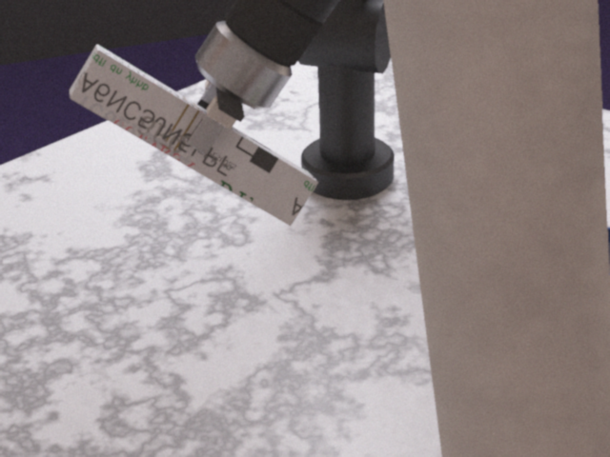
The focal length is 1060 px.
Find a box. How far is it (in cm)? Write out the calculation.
Pixel: (176, 125)
Opposite edges: (81, 70), (304, 203)
Size in the image = √((304 - 81)² + (203 - 70)²) = 260 px
True size ≈ 20.0 cm
Distance from the camera = focal length × true size / size in the image = 1060 × 20.0 / 260 = 81.5 cm
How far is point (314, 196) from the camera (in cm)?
123.2
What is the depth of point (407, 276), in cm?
108.7
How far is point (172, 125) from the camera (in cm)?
80.3
